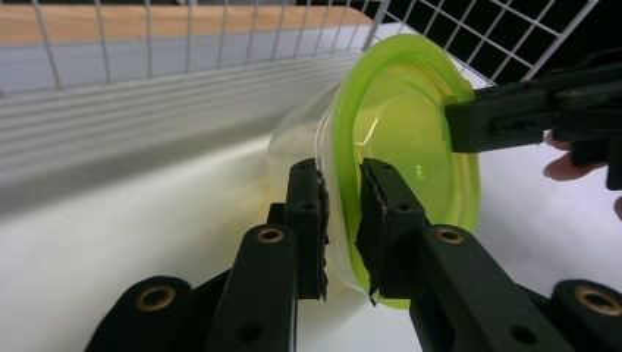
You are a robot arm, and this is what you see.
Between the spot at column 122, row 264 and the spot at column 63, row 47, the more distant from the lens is the spot at column 63, row 47.
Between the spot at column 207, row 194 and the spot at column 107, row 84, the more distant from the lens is the spot at column 107, row 84.
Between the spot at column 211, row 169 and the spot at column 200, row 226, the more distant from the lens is the spot at column 211, row 169.
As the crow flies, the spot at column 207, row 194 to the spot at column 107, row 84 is 10.5 centimeters.
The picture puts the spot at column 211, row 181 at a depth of 17.4 centimeters.
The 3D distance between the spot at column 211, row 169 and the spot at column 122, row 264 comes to 6.7 centimeters.
